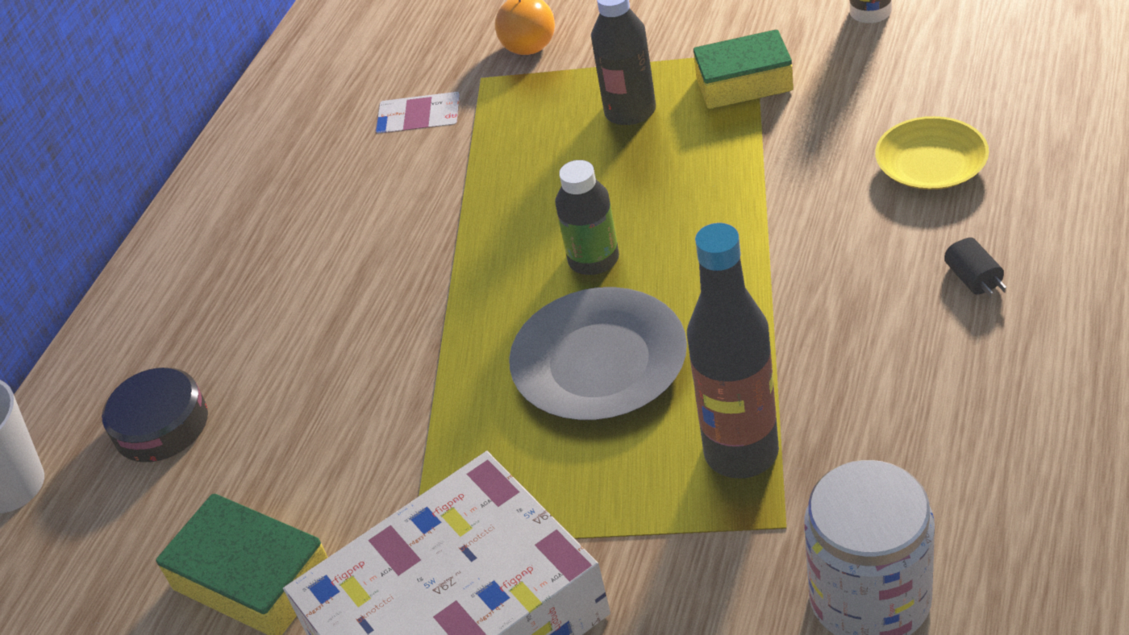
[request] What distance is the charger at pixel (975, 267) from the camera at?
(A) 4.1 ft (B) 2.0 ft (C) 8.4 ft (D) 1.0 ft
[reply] (A)
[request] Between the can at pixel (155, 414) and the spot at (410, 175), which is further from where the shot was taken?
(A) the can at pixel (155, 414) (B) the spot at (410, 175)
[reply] (B)
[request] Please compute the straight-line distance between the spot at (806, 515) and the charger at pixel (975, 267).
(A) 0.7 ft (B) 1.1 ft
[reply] (B)
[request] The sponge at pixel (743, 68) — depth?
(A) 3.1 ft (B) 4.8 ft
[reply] (B)
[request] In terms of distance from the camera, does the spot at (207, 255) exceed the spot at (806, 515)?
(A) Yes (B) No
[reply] (A)
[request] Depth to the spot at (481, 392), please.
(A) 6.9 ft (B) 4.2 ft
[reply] (B)
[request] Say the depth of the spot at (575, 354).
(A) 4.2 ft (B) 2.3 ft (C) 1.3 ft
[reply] (A)
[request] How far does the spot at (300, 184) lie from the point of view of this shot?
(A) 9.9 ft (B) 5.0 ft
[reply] (B)
